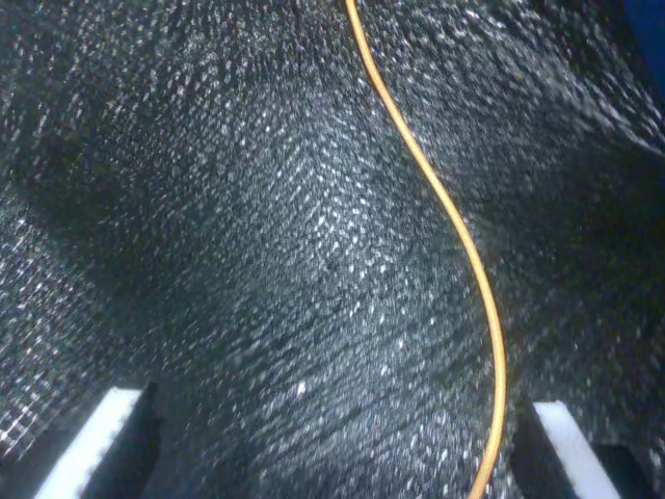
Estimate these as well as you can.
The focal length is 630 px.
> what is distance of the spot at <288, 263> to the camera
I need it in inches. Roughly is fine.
16 in, roughly.
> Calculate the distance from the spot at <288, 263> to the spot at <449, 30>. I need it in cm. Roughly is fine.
They're about 21 cm apart.
